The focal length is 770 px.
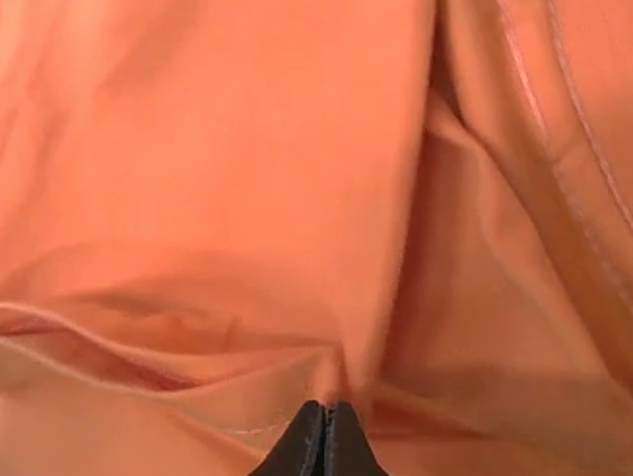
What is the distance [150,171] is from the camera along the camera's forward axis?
19.8cm

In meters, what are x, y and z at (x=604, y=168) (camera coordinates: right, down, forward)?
(0.056, -0.013, 0.147)

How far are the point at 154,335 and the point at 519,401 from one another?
9.3 centimetres

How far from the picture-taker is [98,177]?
206 mm

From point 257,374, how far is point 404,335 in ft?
0.109

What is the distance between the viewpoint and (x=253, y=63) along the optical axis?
0.177m

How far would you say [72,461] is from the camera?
23.3 centimetres

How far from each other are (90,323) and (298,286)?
0.205 feet

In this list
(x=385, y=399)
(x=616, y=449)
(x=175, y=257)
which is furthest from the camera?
(x=175, y=257)

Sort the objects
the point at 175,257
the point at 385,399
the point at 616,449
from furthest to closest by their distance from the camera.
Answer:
1. the point at 175,257
2. the point at 385,399
3. the point at 616,449

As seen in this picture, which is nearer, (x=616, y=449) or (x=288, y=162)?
(x=616, y=449)

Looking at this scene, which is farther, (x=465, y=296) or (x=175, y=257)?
(x=175, y=257)

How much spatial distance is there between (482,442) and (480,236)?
0.044 meters

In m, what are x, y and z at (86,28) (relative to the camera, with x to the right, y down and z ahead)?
(-0.055, -0.050, 0.192)

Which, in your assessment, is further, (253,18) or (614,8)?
(253,18)

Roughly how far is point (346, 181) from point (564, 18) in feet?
0.174

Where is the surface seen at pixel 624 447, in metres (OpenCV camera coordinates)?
(0.060, 0.040, 0.141)

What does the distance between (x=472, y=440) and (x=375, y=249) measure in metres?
0.046

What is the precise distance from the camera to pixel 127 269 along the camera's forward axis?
20.5 cm

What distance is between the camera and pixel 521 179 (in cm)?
15.0

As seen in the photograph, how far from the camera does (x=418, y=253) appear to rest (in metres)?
0.161

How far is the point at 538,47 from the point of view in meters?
0.148

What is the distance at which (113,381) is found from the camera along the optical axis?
0.649 feet
